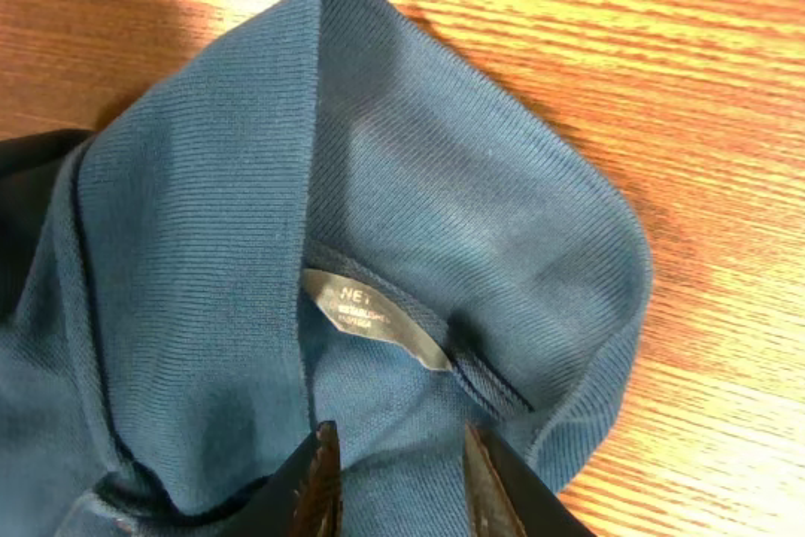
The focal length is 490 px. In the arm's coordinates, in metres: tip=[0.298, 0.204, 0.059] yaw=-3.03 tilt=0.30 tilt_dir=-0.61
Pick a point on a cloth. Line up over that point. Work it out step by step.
Cloth: at (330, 154)
Spot straight below the gripper: (457, 333)
Gap right in the picture ~ -0.040 m
Gap up in the picture ~ 0.055 m
Picture right, in the arm's axes = (cos(yaw), sin(yaw)) = (cos(-3.03), sin(-3.03)) = (-0.994, -0.111)
Picture up, in the arm's axes = (-sin(yaw), cos(yaw)) = (0.111, -0.994)
Move = gap right * picture right + gap up * picture up = -0.040 * (-0.994, -0.111) + 0.055 * (0.111, -0.994) = (0.046, -0.050) m
Goal = tip + move = (0.298, 0.204) + (0.046, -0.050) = (0.344, 0.154) m
Length of the move = sqrt(0.046**2 + (-0.050)**2) = 0.068 m
Already lined up (within 0.02 m)? 0.068 >= 0.02, so no
